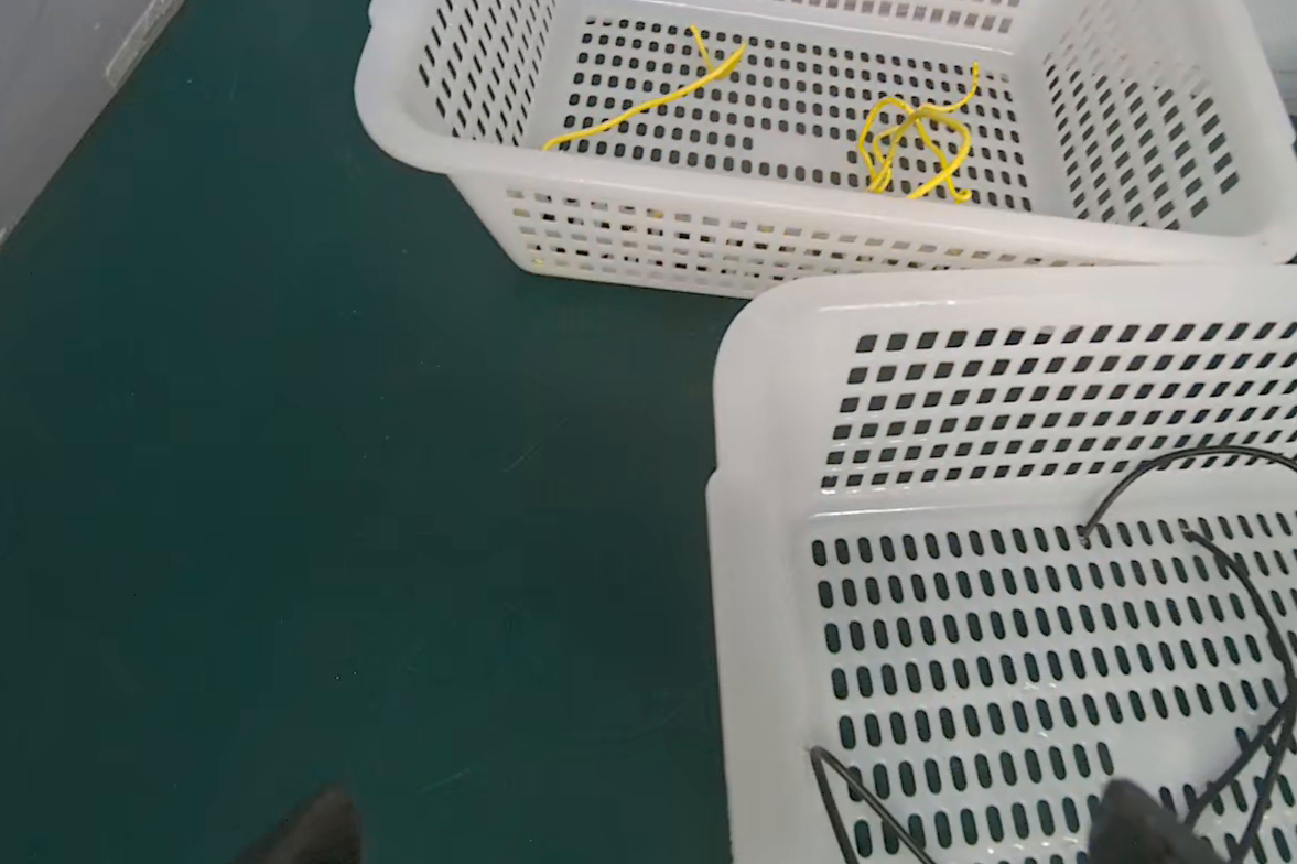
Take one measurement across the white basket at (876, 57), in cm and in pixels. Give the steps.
True span ~ 34.9 cm
Edge pixels: (373, 0), (1280, 104)
Apparent span = sqrt((1280 - 373)**2 + (104 - 0)**2) = 913 px
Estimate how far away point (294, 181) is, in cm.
35.8
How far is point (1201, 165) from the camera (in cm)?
30.9
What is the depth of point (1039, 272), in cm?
24.2
